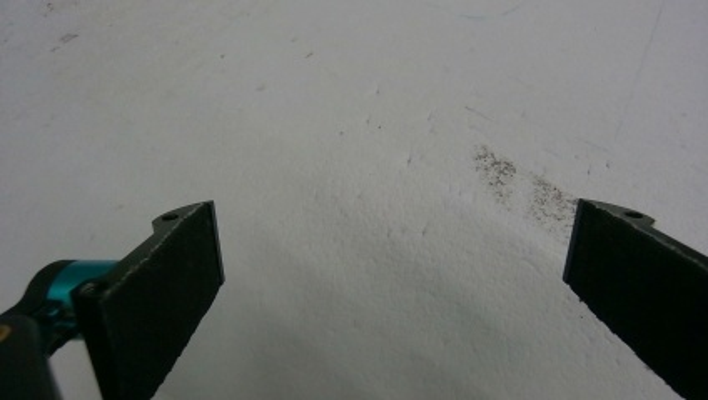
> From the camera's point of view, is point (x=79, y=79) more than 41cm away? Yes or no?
No.
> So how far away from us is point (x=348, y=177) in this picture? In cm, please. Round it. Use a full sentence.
Looking through the camera, point (x=348, y=177) is about 15cm away.
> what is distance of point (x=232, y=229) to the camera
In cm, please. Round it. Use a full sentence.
Measured from the camera, point (x=232, y=229) is 14cm away.
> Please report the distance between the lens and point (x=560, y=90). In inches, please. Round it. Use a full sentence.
The depth of point (x=560, y=90) is 7in.
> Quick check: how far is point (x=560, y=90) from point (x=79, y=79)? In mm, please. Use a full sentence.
The straight-line distance between point (x=560, y=90) and point (x=79, y=79) is 235mm.
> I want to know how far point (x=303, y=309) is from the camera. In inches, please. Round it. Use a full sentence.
In camera coordinates, point (x=303, y=309) has a depth of 5in.
